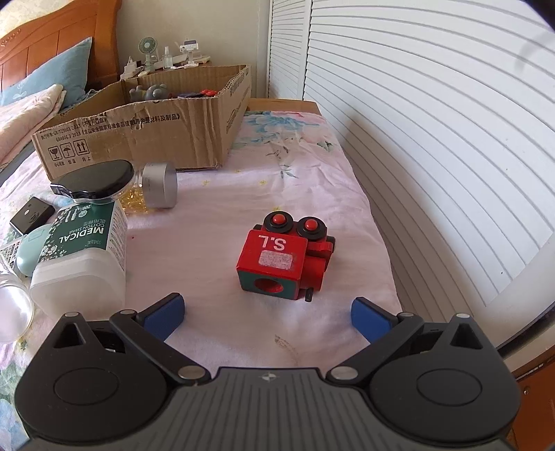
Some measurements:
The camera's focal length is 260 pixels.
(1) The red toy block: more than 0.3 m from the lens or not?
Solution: No.
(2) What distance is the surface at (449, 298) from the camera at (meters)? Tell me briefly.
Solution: In camera coordinates, the surface at (449, 298) has a depth of 0.276 m.
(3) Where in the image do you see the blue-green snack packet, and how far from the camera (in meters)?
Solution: I don't see a blue-green snack packet.
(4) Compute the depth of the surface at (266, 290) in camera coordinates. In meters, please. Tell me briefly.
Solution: In camera coordinates, the surface at (266, 290) has a depth of 0.151 m.
